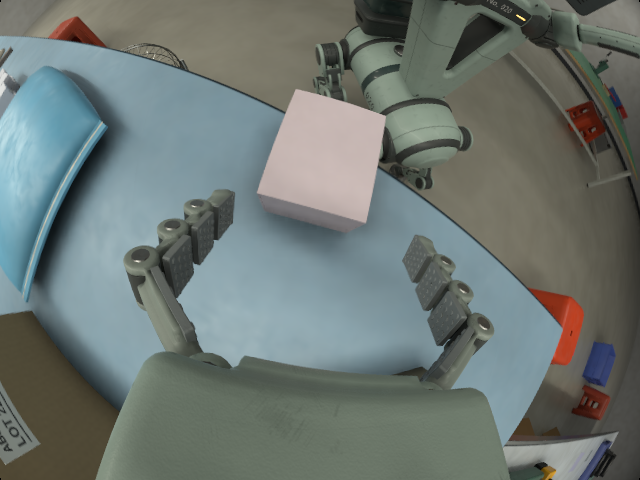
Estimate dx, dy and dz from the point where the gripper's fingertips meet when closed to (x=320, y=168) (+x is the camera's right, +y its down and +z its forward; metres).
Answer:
(-0.002, -0.050, 0.040)

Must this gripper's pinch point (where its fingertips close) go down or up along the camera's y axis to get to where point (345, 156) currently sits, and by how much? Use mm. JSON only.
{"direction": "up", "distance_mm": 63}

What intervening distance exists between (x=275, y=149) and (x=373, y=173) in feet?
0.277

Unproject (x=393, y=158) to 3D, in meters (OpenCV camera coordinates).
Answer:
(0.204, -0.226, 0.619)

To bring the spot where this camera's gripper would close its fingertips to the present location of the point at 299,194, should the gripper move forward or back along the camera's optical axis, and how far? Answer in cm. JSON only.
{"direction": "forward", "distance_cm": 3.6}

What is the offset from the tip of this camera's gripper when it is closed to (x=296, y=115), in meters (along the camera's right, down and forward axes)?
(-0.023, -0.102, 0.042)

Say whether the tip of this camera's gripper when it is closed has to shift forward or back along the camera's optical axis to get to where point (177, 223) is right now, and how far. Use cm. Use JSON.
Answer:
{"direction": "back", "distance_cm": 5.6}

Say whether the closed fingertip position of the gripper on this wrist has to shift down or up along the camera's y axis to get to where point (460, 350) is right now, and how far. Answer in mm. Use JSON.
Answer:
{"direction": "down", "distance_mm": 49}

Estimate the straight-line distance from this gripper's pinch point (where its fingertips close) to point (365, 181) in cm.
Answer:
7.0

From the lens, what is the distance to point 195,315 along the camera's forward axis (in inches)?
8.81

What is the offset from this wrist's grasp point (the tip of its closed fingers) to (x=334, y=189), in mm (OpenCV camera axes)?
(9, -33, 40)

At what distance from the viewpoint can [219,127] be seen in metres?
0.247

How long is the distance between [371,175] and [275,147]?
0.274 feet

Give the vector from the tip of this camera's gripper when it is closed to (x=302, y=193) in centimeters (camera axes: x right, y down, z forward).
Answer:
(-1.6, -2.9, 3.6)

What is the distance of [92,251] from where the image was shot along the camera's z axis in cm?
20.9

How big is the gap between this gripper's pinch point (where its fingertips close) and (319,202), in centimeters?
4.3

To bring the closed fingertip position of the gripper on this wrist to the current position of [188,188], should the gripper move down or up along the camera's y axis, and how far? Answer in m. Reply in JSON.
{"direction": "up", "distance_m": 0.049}

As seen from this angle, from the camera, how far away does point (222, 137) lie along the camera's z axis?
246 mm

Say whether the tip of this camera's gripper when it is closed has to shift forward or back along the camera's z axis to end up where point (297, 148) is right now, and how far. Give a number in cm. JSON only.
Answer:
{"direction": "forward", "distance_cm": 3.9}

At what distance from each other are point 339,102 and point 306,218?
116mm
